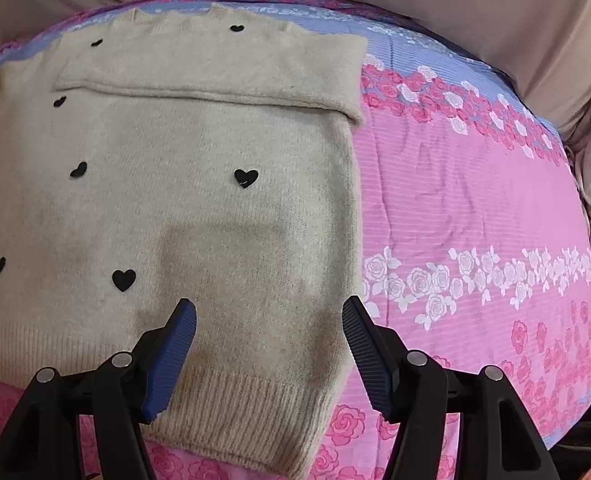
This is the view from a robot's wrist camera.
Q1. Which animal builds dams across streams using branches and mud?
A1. Beavers build dams across streams using branches and mud.

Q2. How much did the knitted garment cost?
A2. The photo can't tell me its price.

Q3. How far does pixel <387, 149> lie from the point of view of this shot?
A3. 0.280 meters

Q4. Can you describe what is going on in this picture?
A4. A beige knitted garment with black hearts lies partly folded on a pink and blue cloth patterned with roses. Two black gripper fingers with dark bluish pads reach in from the bottom of the view.

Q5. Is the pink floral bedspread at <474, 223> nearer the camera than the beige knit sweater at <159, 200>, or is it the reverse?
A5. the beige knit sweater

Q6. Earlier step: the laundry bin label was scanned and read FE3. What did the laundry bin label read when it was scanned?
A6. The laundry bin label read FE3.

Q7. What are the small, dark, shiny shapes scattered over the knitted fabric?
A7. They are black heart-shaped decorations.

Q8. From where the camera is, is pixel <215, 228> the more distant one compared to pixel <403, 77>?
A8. no

